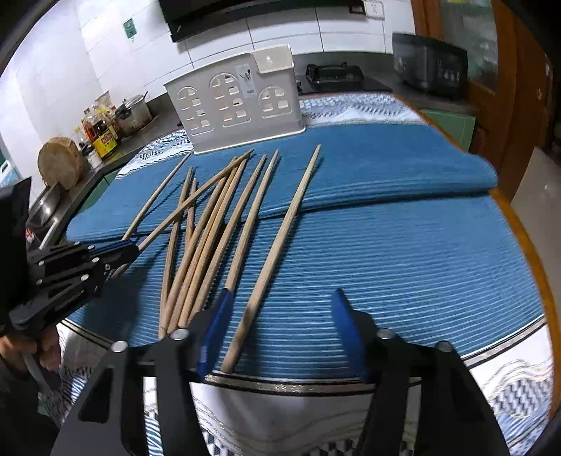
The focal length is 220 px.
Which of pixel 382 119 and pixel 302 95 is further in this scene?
pixel 302 95

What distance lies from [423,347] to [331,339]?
0.223ft

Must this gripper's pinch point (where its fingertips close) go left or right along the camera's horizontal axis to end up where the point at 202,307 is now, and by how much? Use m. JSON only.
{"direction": "left", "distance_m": 0.060}

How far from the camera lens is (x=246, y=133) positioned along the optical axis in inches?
11.71

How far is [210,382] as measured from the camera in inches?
4.77

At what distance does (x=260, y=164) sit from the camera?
0.251 metres

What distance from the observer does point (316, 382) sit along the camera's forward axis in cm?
11.1

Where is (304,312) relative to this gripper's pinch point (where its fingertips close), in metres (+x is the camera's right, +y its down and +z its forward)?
(0.016, 0.014, 0.014)

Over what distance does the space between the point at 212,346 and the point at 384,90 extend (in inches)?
30.21

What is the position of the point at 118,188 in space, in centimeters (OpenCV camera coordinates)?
(-33.8, -10.7, 35.3)

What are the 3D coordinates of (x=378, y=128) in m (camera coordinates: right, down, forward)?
(0.150, -0.168, 0.273)

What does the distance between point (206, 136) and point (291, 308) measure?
293 mm

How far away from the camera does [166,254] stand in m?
0.206

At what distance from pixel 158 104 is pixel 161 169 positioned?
0.974 meters

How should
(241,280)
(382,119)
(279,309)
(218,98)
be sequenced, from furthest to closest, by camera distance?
(382,119)
(218,98)
(241,280)
(279,309)

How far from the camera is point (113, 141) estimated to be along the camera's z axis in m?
0.741

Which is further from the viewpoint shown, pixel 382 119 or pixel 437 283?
pixel 382 119

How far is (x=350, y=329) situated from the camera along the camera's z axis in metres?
0.084

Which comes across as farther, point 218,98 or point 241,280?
point 218,98

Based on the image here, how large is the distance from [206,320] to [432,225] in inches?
7.58

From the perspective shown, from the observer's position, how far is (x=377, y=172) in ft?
0.656

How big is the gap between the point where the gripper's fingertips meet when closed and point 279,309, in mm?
23

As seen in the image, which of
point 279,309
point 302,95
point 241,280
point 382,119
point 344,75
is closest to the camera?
point 279,309

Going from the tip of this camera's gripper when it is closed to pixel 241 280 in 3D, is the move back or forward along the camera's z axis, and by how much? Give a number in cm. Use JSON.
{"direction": "forward", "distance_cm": 4.0}

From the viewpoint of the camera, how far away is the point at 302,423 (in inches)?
3.72

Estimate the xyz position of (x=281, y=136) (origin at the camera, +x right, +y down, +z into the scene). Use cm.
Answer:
(0.3, -15.4, 30.1)

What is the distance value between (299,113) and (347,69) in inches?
23.37
